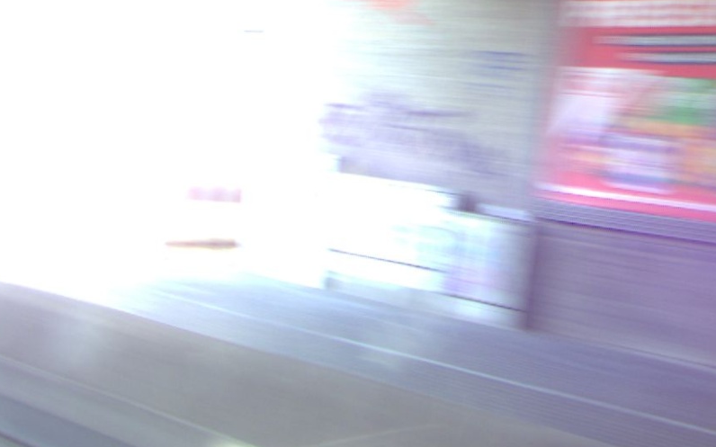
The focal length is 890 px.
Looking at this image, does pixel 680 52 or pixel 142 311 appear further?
pixel 680 52

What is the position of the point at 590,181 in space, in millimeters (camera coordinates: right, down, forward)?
(2333, -401, 8700)

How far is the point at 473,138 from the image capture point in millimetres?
9618

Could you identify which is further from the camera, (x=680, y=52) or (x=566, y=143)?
(x=566, y=143)

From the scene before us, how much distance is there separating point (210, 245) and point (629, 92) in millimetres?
5738

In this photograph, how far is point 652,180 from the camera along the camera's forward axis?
328 inches

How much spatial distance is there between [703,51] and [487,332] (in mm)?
3275

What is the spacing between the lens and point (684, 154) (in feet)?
26.7

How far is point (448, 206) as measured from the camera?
9.34m

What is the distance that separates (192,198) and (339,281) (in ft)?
7.91

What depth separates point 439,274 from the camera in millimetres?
9360

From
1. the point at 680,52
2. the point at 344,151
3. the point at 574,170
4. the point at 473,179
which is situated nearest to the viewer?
the point at 680,52

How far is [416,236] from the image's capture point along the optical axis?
31.0 feet

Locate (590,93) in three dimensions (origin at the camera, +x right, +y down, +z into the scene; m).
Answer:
(2.35, -1.25, 8.73)

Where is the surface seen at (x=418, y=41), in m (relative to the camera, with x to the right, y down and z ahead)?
(0.70, -2.00, 10.11)

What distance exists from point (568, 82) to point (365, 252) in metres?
2.85

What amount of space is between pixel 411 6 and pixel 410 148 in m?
1.60

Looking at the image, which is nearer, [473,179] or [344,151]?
[473,179]

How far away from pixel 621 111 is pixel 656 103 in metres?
0.36

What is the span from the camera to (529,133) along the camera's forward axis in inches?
363

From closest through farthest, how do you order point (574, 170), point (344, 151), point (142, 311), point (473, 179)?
point (142, 311)
point (574, 170)
point (473, 179)
point (344, 151)

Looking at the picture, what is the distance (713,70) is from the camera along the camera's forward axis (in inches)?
314

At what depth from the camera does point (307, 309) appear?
8.73 m
